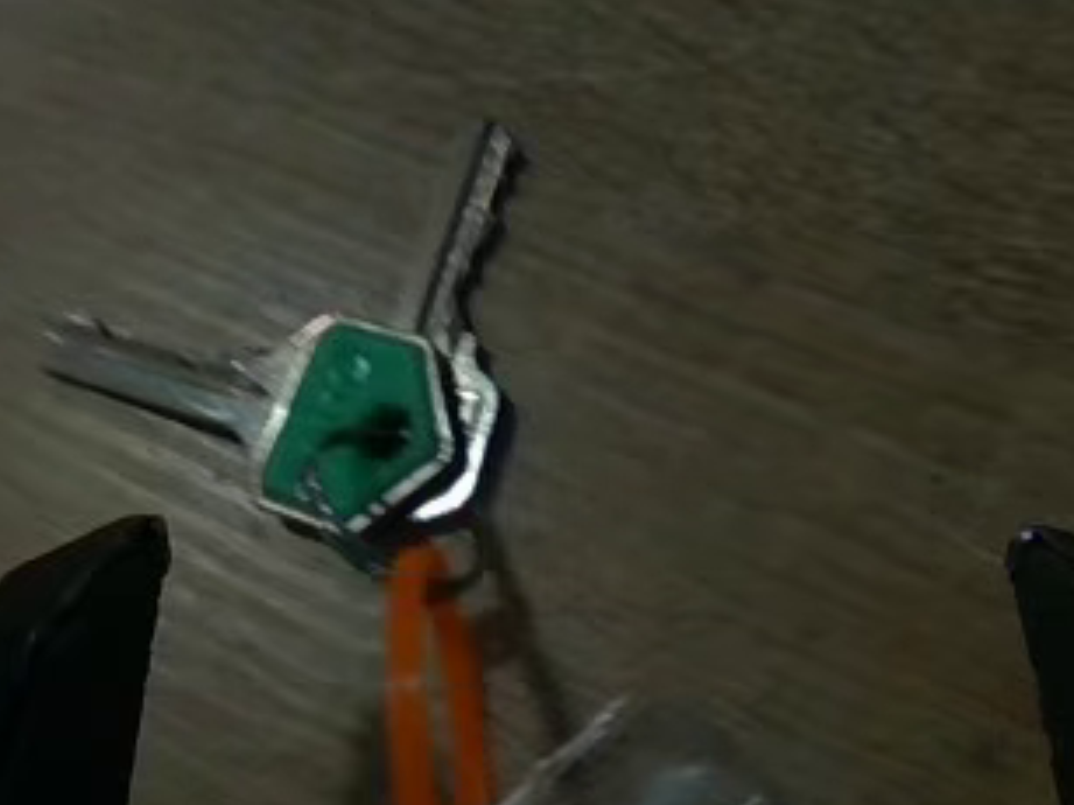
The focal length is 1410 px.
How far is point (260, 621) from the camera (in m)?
0.147
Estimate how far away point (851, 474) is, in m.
0.136
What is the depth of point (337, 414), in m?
0.147
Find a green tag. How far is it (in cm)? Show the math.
Pixel: (362, 439)
Edges: (335, 526), (401, 334)
Size in pixels = √((401 − 335)² + (526 − 334)²) = 203 px
Real size ≈ 2.1 cm
Depth = focal length × real size / size in pixels = 1410 × 2.1 / 203 = 14.6 cm
